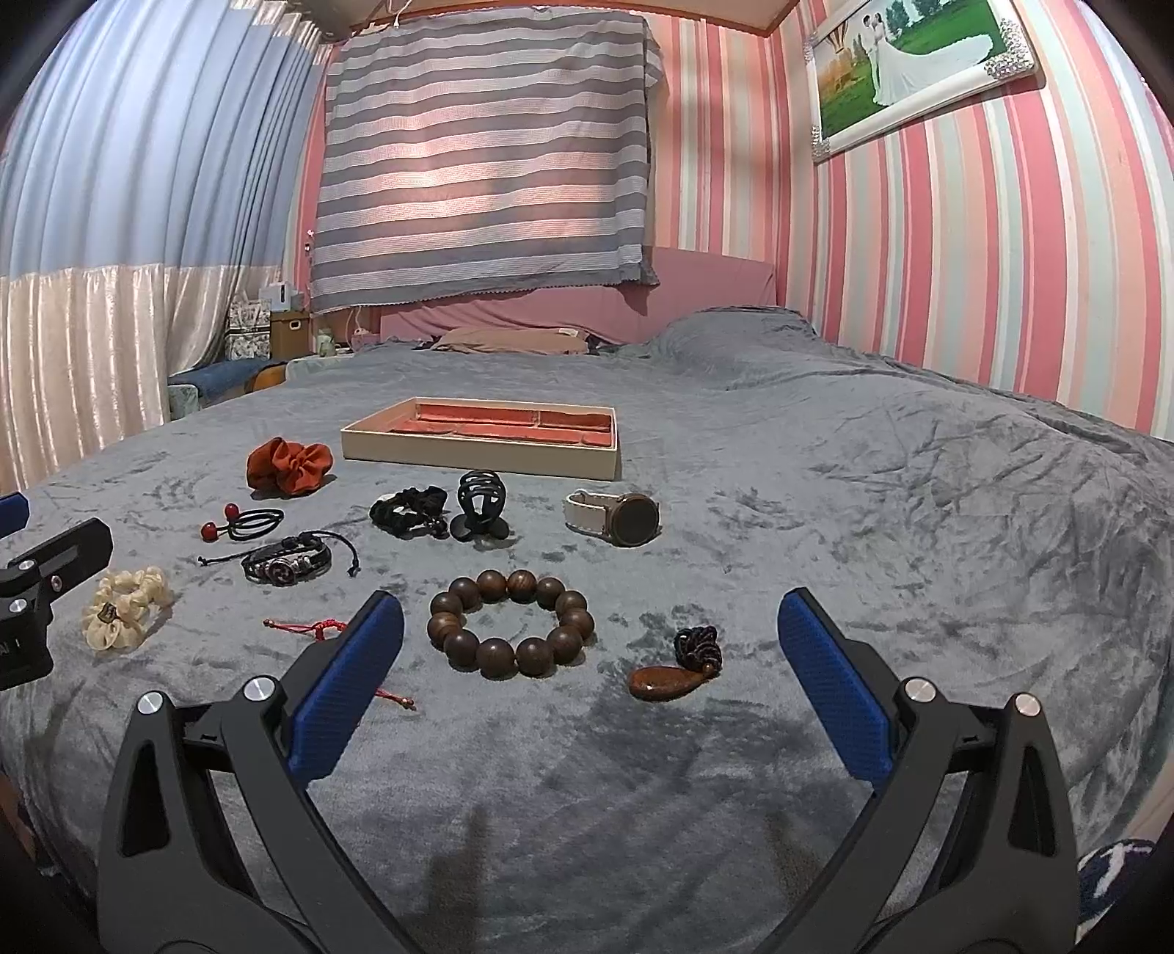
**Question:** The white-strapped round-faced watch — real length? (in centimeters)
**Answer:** The real-world length of the white-strapped round-faced watch comes to approximately 7.8 centimetres.

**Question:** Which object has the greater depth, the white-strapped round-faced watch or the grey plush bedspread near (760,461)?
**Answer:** Of the white-strapped round-faced watch and the grey plush bedspread, the one farther from the camera is the grey plush bedspread.

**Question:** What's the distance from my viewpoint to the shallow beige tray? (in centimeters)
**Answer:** The estimated depth of the shallow beige tray from the camera is 48.7 centimetres.

